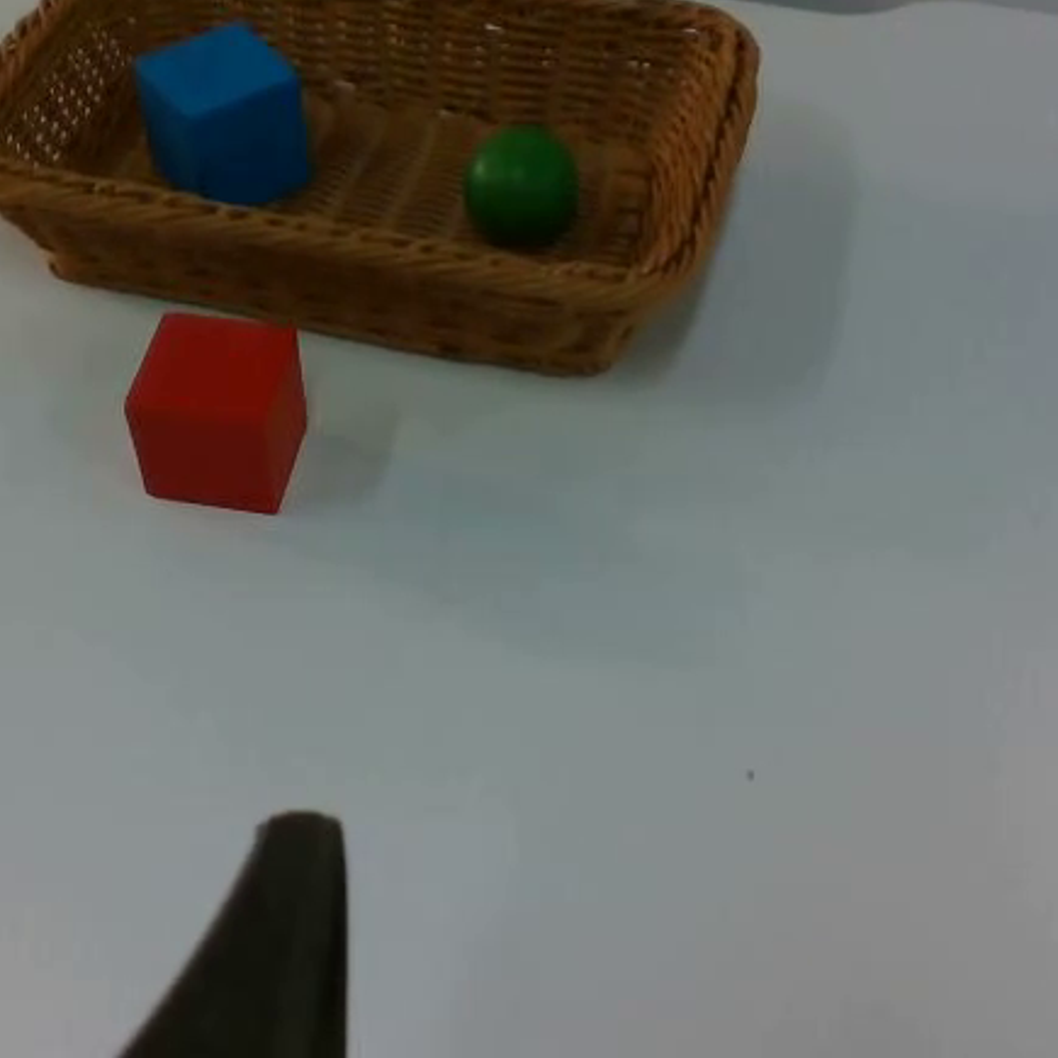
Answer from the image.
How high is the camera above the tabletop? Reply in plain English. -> The camera is at 15.4 in.
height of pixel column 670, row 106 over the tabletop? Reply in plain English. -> It's 1.3 in up.
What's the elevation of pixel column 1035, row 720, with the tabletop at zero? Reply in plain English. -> Its height is 0.0 in.
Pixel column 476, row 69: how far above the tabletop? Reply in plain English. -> Its height is 1.3 in.
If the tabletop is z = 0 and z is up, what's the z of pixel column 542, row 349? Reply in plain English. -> It's 0.7 in up.
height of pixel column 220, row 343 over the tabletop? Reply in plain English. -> It's 1.9 in up.
